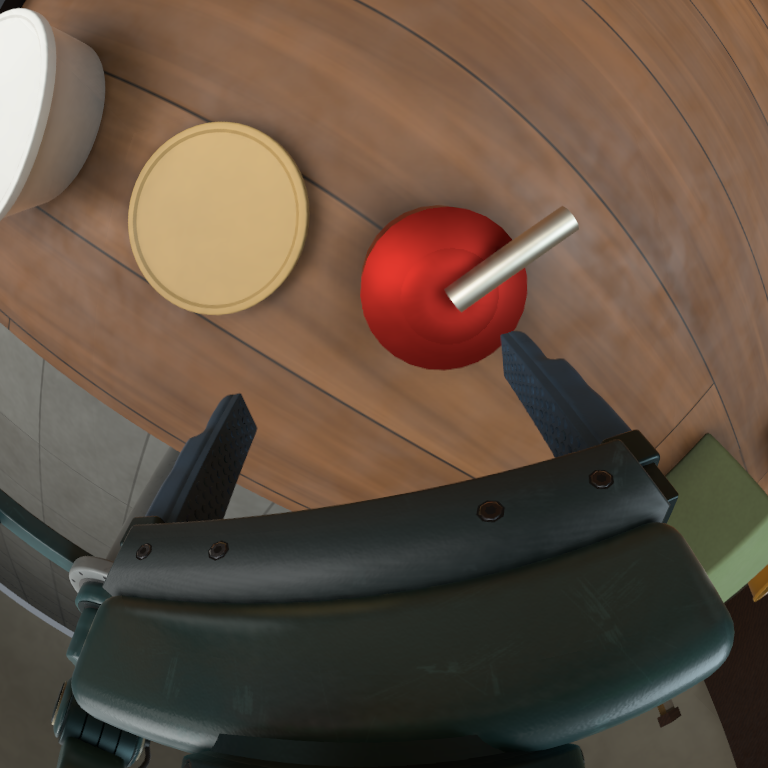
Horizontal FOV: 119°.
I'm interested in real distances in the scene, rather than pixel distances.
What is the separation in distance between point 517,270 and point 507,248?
0.013 meters

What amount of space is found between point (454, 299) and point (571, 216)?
3.05 inches

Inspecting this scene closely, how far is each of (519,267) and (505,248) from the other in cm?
1.2

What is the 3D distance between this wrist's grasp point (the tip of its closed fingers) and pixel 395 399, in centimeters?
13.0

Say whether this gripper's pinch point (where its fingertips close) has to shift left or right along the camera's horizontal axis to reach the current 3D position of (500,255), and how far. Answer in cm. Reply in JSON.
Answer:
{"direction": "right", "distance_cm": 6.5}

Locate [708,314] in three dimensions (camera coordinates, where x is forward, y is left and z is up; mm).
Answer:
(252, -307, 66)

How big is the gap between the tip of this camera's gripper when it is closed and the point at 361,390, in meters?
0.125

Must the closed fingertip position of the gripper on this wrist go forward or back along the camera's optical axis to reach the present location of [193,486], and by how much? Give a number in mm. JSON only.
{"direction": "back", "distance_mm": 50}

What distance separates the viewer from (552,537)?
0.161 feet

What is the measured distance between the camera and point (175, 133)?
0.177 meters

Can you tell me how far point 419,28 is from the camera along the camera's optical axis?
0.503 ft

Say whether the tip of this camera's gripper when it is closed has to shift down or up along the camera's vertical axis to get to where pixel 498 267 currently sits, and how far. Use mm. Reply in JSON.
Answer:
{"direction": "up", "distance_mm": 59}

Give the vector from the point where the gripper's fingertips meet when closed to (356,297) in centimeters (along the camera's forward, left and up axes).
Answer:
(8.9, 1.3, 5.8)

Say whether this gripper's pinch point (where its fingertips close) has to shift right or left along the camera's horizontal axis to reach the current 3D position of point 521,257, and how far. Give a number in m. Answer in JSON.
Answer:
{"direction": "right", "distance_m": 0.075}

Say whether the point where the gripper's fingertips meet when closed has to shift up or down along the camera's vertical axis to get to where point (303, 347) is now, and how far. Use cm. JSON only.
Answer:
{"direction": "up", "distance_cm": 2.6}

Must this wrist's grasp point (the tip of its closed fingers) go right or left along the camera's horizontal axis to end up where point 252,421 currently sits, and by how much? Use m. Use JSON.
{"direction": "left", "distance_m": 0.053}

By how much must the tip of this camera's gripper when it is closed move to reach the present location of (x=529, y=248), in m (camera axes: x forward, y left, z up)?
(0.017, -0.079, 0.069)

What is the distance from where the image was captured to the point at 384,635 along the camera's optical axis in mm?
42

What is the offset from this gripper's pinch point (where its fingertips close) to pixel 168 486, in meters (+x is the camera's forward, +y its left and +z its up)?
(-0.051, 0.064, -0.033)

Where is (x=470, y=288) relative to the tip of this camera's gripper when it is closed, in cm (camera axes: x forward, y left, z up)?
(3.0, -5.0, 4.9)
